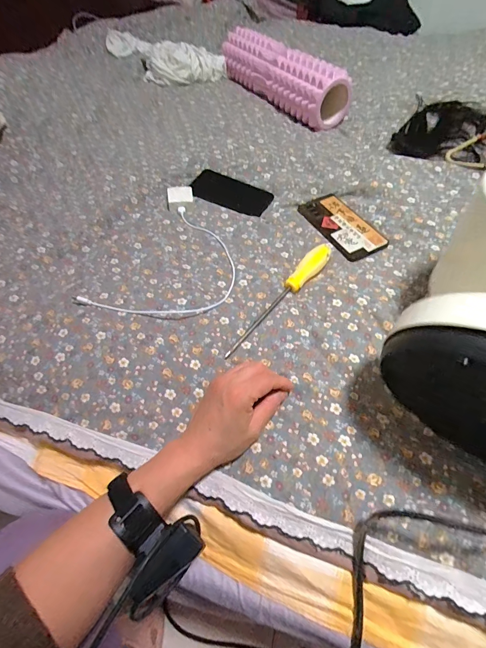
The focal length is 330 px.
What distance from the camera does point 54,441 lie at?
39.1cm

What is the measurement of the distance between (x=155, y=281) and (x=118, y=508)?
29.3cm

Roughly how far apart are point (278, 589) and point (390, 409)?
0.222 m

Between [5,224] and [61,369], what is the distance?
353 millimetres

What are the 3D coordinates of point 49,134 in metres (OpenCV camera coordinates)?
(-0.407, -0.399, 0.688)

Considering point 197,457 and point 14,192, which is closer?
point 197,457

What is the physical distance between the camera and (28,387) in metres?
0.409

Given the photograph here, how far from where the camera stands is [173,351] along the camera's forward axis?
407mm

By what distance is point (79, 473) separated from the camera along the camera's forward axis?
40.1cm

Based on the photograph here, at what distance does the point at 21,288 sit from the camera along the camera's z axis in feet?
1.634

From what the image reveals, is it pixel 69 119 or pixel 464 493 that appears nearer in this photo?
pixel 464 493

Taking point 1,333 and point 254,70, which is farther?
point 254,70

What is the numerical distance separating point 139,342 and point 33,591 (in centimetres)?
24.2

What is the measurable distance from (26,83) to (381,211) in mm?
805

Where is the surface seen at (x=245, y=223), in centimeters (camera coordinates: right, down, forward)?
(0.4, -17.6, 58.2)

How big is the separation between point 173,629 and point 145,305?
2.152 feet

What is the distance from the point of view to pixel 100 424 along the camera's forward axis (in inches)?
15.18

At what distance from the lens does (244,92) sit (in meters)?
0.900

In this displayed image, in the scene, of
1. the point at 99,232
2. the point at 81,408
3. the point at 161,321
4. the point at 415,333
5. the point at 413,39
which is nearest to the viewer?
the point at 415,333

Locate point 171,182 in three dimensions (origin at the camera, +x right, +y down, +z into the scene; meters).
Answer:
(-0.140, -0.279, 0.647)

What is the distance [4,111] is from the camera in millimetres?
652

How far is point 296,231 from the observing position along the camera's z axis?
564mm

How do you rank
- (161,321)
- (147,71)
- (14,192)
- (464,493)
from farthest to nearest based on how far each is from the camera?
1. (147,71)
2. (14,192)
3. (161,321)
4. (464,493)
